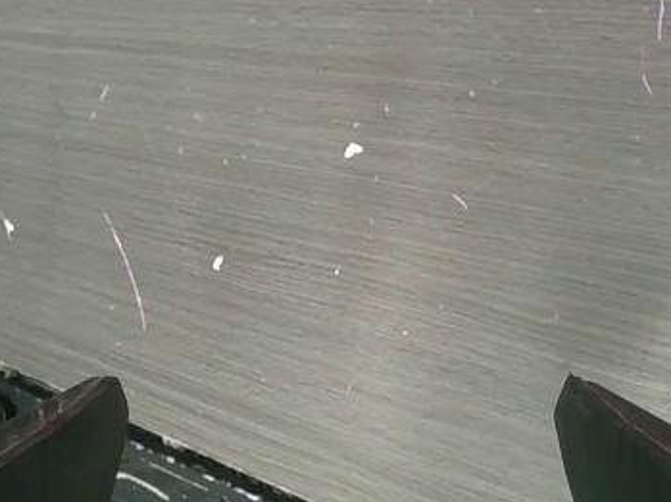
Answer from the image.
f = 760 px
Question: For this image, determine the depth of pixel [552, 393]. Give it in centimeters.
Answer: The camera is 33.8 centimeters from pixel [552, 393].

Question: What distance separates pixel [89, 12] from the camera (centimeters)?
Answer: Roughly 48.8 centimeters.

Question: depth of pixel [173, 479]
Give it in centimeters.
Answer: It's 45.7 centimeters away.

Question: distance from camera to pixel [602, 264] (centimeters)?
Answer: Roughly 32.7 centimeters.

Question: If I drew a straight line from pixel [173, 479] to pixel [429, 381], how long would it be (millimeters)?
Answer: About 186 millimeters.

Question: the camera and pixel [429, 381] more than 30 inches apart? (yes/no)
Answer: No

